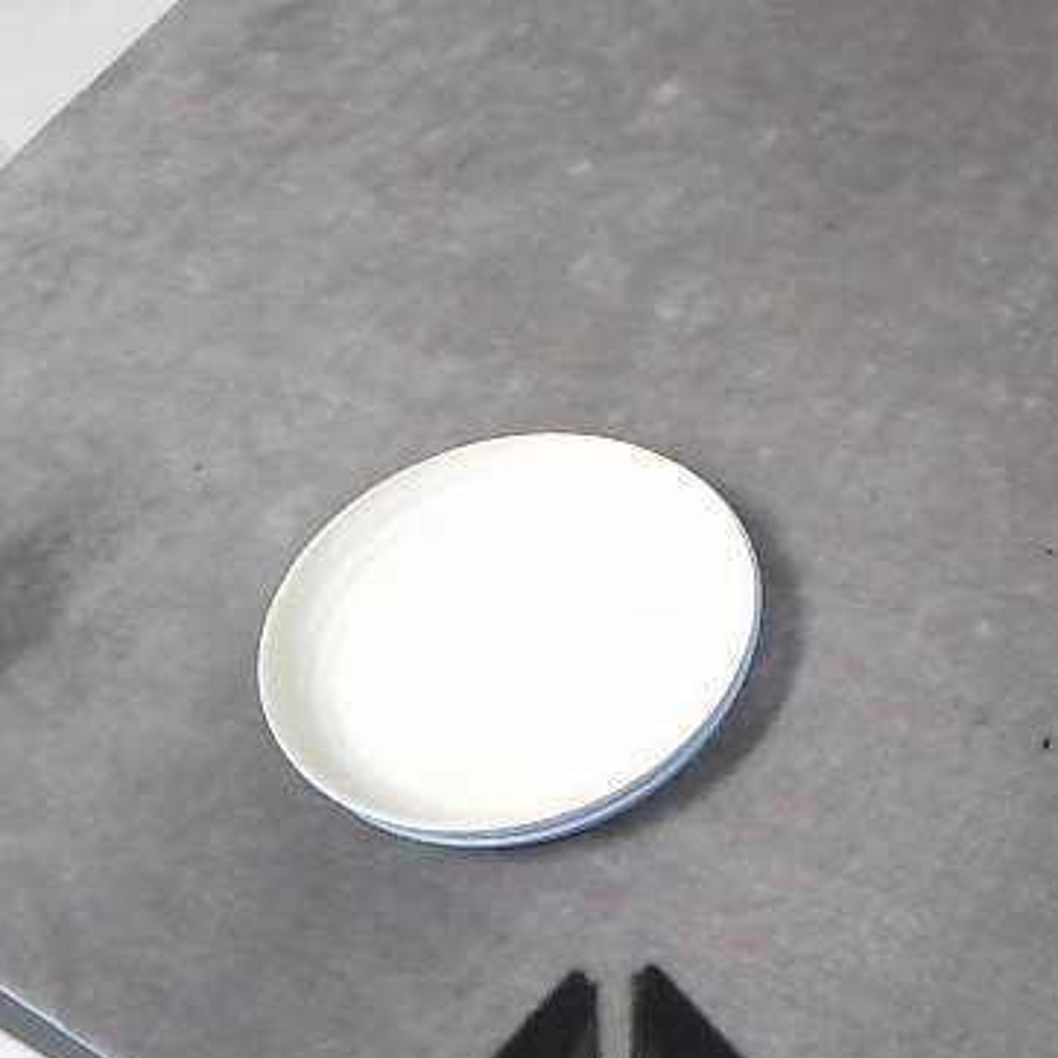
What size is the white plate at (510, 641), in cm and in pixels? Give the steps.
Physical size ≈ 20.3 cm
Edge pixels: (282, 745), (745, 534)
Apparent size = √((745 − 282)² + (745 − 534)²) = 509 px
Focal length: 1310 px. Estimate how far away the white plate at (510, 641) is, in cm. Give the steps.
Depth = focal length × physical size ÷ apparent size = 1310 × 20.3 ÷ 509 = 52.2 cm
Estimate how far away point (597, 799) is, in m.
0.47
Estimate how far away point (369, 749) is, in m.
0.53
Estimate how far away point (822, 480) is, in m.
0.56
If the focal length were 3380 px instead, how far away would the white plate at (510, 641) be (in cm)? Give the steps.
Depth = focal length × physical size ÷ apparent size = 3380 × 20.3 ÷ 509 = 134.8 cm
